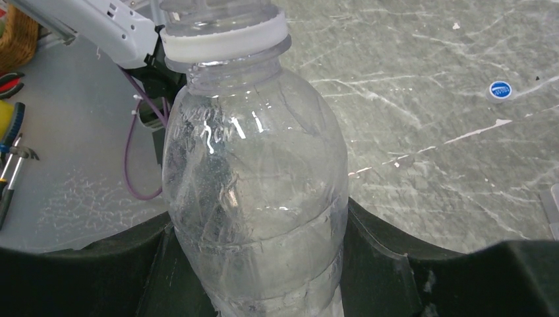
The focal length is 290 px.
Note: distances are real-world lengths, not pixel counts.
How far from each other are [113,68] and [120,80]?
0.130 feet

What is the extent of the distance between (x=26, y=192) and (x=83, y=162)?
0.13m

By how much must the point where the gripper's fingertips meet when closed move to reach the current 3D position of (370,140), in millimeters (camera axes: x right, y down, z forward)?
(141, -45, 303)

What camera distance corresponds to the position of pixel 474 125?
42.6 centimetres

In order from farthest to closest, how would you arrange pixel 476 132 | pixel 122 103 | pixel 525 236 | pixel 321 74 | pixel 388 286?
pixel 122 103 → pixel 321 74 → pixel 476 132 → pixel 525 236 → pixel 388 286

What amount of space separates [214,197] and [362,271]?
0.05 metres

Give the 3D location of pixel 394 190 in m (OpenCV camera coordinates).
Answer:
(0.164, 0.050, 0.425)

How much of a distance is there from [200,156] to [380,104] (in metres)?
0.44

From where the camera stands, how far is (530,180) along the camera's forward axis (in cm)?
39.2

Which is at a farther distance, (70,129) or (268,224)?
(70,129)

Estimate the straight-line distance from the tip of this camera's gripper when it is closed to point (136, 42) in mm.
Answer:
332

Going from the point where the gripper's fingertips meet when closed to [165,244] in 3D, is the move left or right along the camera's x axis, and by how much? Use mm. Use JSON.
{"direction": "left", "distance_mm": 30}

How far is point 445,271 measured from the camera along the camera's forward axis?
0.05 metres

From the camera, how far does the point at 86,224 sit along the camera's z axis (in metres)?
0.51

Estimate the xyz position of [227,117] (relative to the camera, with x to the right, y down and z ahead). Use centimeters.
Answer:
(-1.4, -1.0, 7.0)

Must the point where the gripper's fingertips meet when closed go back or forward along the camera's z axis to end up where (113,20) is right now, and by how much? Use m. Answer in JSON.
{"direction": "forward", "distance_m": 0.192}

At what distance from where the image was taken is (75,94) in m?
0.60

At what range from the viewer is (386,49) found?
0.49 meters

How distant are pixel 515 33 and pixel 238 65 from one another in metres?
0.57

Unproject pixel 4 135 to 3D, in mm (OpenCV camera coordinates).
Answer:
(-581, -46, 587)

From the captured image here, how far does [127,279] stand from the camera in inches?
2.54

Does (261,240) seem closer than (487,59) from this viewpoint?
Yes

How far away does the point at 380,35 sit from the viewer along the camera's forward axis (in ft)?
1.63

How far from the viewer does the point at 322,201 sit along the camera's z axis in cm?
8.5

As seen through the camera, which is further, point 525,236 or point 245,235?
point 525,236

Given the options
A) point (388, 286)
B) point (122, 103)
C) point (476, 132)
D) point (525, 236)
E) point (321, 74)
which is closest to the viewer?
point (388, 286)

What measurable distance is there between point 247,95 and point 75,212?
60.2cm
